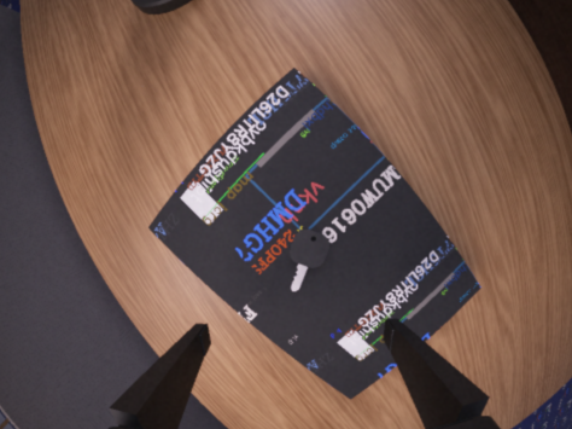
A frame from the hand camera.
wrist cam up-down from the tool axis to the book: up 0.080 m
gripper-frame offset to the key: right 0.009 m, up 0.038 m and forward 0.049 m
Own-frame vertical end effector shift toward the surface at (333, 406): down
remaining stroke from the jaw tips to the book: 0.052 m
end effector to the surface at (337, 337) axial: 0.054 m
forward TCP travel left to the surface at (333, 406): 0.088 m
